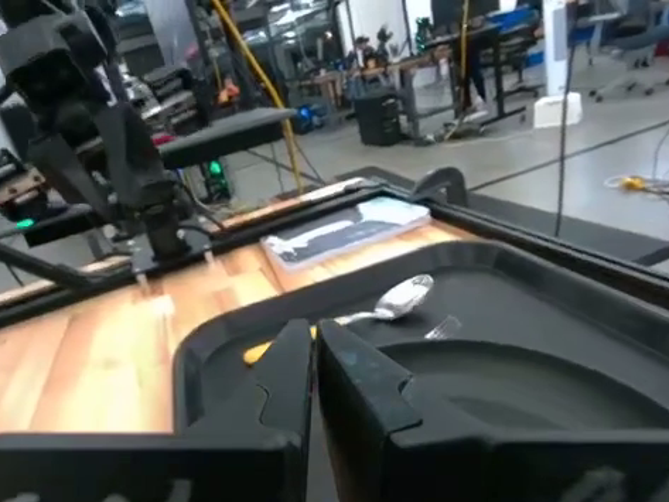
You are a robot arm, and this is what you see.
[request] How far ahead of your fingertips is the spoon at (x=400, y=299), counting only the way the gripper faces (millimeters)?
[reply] Around 295 mm
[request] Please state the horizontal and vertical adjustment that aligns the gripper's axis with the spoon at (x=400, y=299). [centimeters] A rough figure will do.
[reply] 11 cm right; 13 cm down
